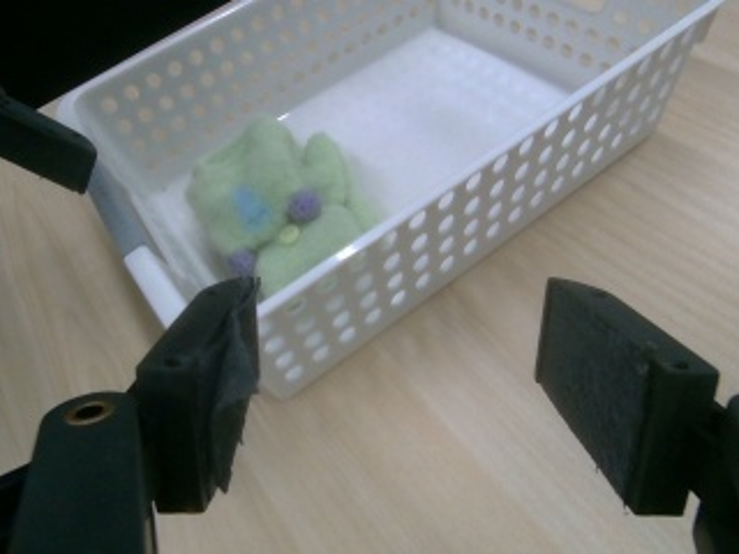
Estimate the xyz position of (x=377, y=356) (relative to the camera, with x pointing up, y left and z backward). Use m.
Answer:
(-0.040, -0.004, -0.250)

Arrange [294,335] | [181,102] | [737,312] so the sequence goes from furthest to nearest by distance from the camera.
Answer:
[181,102]
[737,312]
[294,335]

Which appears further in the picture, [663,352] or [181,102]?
[181,102]

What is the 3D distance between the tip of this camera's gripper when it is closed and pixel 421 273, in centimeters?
12.6

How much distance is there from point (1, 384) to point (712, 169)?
416 millimetres

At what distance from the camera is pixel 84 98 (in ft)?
0.935

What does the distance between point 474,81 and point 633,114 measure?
122mm

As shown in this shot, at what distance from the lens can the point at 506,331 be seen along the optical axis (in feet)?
0.807

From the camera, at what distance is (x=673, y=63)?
255mm

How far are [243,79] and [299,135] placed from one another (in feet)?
0.170

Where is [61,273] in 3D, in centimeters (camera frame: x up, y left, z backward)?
(0.2, 20.0, -31.7)

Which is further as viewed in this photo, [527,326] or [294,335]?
[527,326]

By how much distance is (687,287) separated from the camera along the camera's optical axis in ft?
0.801

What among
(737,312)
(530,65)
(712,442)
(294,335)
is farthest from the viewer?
(530,65)

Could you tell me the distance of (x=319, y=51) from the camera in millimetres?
359

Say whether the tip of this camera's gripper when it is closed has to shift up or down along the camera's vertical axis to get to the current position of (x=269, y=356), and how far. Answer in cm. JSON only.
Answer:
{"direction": "down", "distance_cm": 2.6}

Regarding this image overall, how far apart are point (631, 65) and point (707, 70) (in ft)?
0.477

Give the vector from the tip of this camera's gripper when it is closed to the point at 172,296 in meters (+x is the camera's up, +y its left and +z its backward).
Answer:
(-0.001, 0.079, -0.072)

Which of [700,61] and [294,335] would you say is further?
[700,61]

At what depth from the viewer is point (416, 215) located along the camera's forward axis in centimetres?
20.3

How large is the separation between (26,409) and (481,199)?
262 mm

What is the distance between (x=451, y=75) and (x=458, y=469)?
27.3cm

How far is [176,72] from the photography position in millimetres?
310

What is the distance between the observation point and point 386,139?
0.337m

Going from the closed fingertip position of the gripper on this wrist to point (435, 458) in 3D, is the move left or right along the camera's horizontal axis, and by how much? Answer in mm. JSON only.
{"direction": "right", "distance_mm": 23}

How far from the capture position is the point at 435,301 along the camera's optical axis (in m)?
0.261

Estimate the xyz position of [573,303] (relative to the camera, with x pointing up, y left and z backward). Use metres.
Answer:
(-0.005, -0.036, -0.091)
